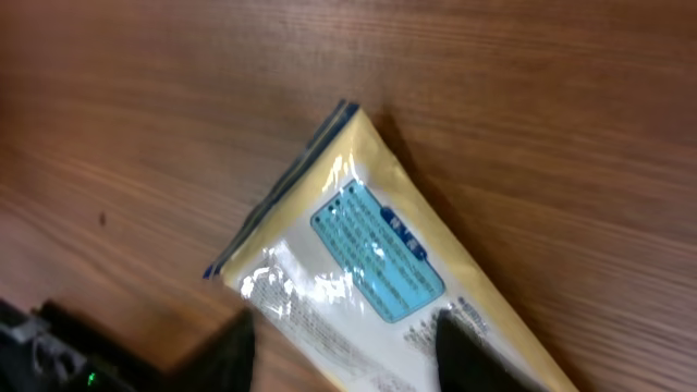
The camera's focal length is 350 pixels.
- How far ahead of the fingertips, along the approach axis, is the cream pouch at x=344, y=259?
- Roughly 0.053 m.
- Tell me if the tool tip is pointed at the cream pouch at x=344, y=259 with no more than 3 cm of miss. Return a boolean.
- True
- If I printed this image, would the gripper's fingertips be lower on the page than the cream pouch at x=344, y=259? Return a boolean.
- True.
